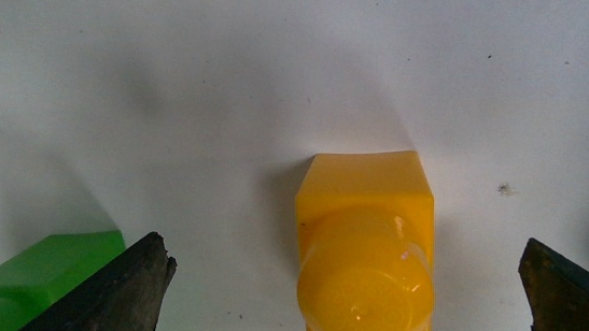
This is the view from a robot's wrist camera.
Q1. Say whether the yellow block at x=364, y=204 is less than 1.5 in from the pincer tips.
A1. Yep

